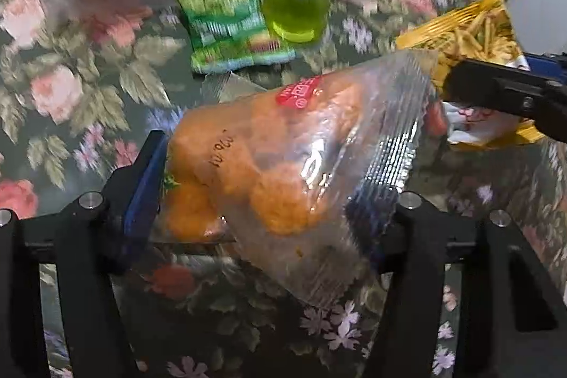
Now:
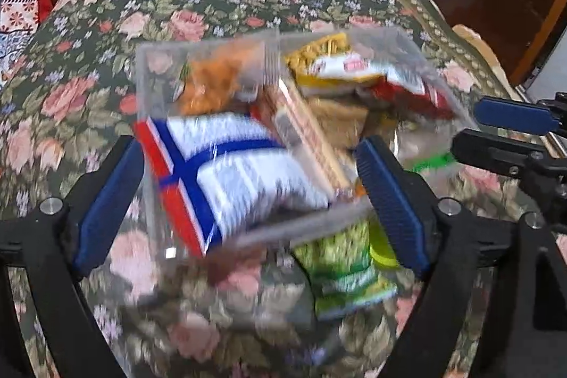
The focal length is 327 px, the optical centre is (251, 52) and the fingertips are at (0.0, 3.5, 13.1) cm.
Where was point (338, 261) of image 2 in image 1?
[219, 1]
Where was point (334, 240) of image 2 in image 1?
out of view
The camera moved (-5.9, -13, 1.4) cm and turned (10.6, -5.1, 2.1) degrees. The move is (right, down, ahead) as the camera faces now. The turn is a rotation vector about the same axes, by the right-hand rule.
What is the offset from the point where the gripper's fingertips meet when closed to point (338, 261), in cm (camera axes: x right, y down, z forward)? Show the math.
Same point in image 1: (219, 1)
Lens distortion: too large to triangulate
Depth ≈ 17.5 cm
Right of the camera ≈ 5.6 cm
Down from the camera ≈ 13.5 cm
Offset = (right, down, depth) − fingertips = (5.6, 13.5, 17.5) − (0.0, 3.5, 13.1) = (5.6, 10.0, 4.4) cm
Would the fingertips close on that exact spot? no
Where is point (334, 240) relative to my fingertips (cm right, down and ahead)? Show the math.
Same point in image 1: out of view, so can't triangulate
Depth ≈ 18.4 cm
Right of the camera ≈ 5.4 cm
Down from the camera ≈ 12.3 cm
Offset = (right, down, depth) − fingertips = (5.4, 12.3, 18.4) − (0.0, 3.5, 13.1) = (5.4, 8.8, 5.3) cm
Would the fingertips close on that exact spot? no
